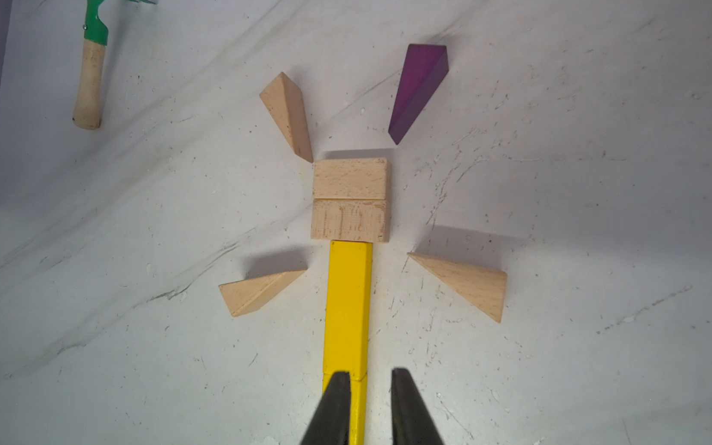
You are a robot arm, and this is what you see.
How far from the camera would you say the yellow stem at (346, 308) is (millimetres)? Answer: 219
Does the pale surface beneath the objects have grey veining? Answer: Yes, the pale surface has grey, marble-like veining.
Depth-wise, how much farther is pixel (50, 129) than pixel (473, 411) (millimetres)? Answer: 207
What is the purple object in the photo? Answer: A wedge-shaped block
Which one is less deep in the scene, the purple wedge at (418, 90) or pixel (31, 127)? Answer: purple wedge at (418, 90)
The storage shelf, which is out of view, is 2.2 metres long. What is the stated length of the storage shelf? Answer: The storage shelf is stated to be 2.2 metres long.
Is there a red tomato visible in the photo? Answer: No, there is not.
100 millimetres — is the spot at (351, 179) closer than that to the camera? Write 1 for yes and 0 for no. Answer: 0
